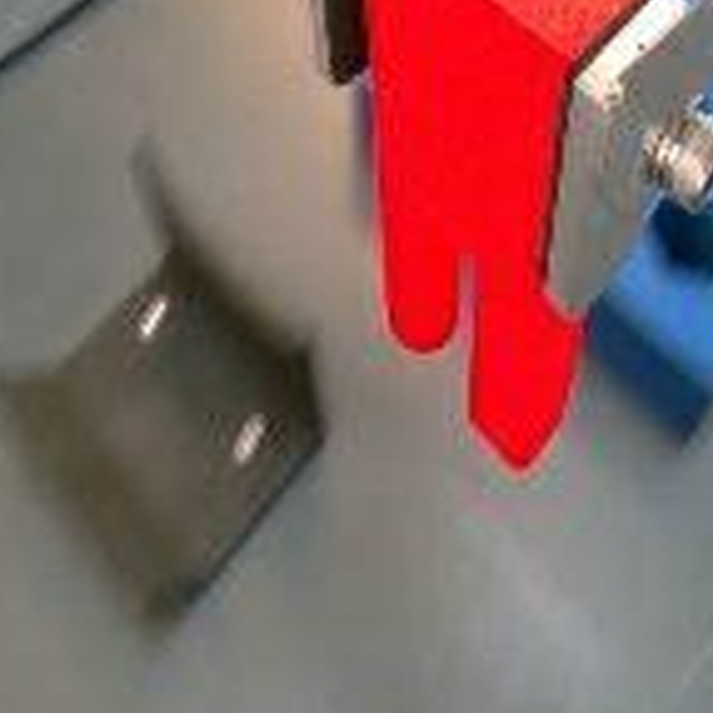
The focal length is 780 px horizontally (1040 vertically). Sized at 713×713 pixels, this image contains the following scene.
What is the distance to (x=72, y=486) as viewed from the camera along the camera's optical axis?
0.36 m

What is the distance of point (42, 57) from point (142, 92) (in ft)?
0.23

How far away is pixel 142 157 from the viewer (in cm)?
46.9

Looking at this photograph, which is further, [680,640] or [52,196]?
[52,196]

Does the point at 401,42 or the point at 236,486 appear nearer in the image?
the point at 401,42

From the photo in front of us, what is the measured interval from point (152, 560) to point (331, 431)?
9.6cm

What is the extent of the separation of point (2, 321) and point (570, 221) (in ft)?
1.26

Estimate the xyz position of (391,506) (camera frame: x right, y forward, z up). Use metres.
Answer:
(0.018, 0.380, -0.054)

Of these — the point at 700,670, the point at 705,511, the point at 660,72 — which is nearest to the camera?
the point at 660,72

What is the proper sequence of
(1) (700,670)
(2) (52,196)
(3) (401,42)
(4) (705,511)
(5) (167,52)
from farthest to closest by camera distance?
(5) (167,52), (2) (52,196), (4) (705,511), (1) (700,670), (3) (401,42)

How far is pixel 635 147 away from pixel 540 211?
21mm

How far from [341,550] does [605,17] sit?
29.2cm

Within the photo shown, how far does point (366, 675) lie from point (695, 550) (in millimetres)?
161

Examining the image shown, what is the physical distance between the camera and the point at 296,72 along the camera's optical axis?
0.49 meters

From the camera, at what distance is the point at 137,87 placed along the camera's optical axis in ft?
1.61

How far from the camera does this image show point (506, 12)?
0.11 metres

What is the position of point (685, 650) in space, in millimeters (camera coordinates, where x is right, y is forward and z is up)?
(149, 345, -100)

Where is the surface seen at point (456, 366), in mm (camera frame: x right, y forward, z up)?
(53, 405, -4)

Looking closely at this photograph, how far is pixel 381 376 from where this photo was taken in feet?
1.33

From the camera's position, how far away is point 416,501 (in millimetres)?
380

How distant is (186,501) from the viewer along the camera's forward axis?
0.38 m

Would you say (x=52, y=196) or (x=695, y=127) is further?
(x=52, y=196)

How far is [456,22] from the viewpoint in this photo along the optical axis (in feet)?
0.39
